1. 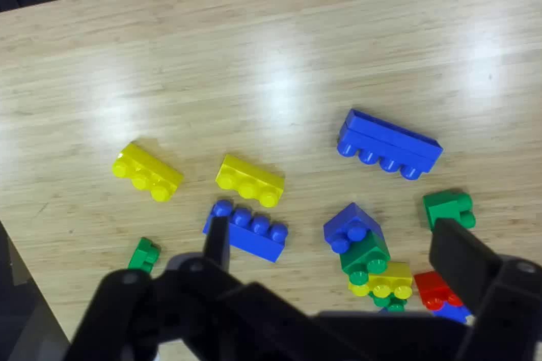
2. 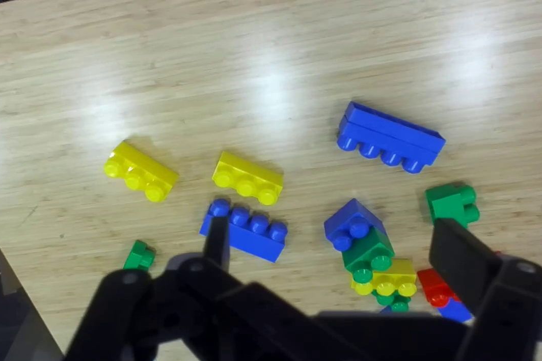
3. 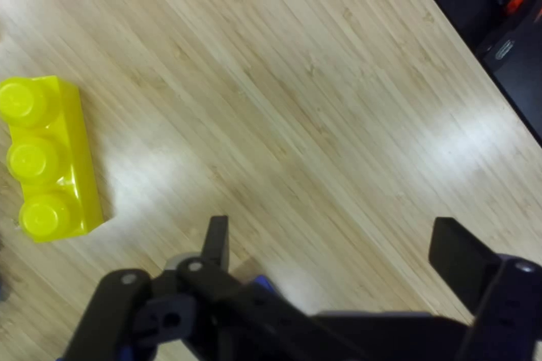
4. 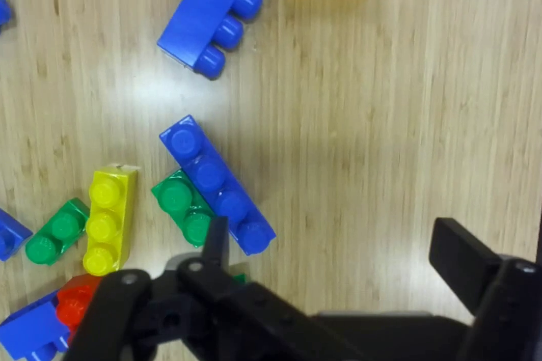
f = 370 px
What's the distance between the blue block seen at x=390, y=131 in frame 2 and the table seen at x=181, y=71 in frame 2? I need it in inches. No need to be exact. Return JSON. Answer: {"answer_in": 11}
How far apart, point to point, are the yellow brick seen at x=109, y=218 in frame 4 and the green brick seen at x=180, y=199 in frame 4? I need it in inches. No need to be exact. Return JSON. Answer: {"answer_in": 3}
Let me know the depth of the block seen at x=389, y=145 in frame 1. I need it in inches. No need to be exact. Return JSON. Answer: {"answer_in": 20}
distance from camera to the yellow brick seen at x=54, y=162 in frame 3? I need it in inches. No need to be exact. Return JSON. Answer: {"answer_in": 8}
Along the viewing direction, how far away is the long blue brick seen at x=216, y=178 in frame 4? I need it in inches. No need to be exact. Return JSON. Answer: {"answer_in": 11}
